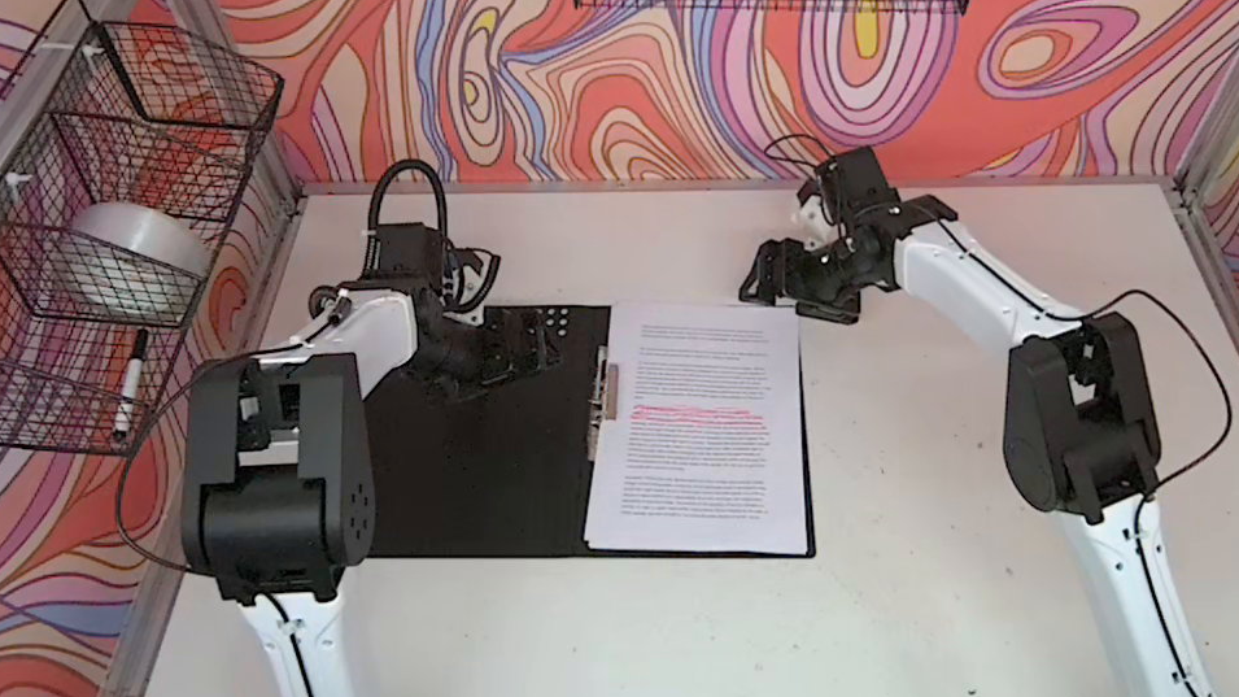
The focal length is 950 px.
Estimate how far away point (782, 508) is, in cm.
94.4
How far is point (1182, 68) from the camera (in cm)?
115.9
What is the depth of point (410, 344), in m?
0.749
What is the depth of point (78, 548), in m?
0.855
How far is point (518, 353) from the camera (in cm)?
92.0
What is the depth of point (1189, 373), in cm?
67.3
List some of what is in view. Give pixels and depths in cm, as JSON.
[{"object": "silver tape roll", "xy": [143, 261], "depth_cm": 71.3}]
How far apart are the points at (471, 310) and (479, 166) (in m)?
0.383
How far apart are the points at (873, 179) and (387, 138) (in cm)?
65.3
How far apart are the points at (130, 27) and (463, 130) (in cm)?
42.7
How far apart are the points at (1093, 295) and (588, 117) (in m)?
0.653
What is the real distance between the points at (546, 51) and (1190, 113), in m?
0.814
